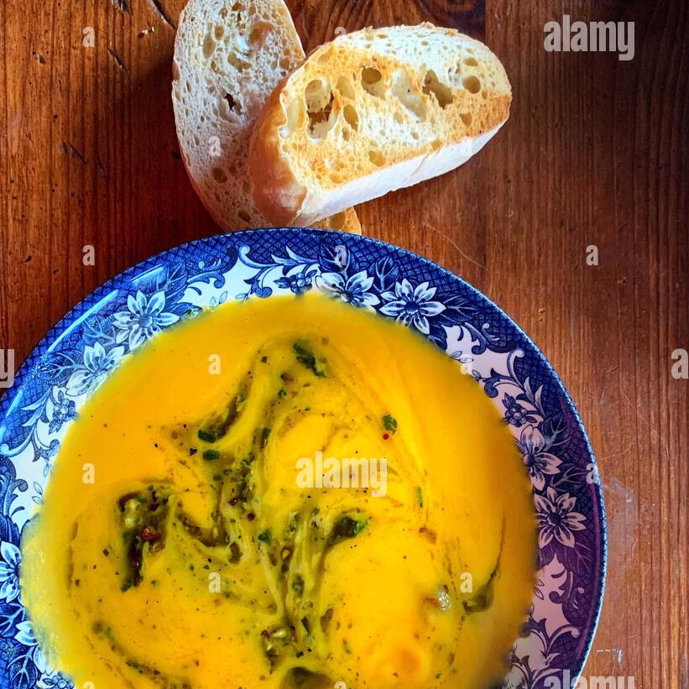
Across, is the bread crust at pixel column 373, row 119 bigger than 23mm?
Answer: yep
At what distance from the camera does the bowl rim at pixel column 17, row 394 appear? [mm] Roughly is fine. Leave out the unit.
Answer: 440
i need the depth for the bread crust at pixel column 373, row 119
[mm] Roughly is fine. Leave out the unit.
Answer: 460
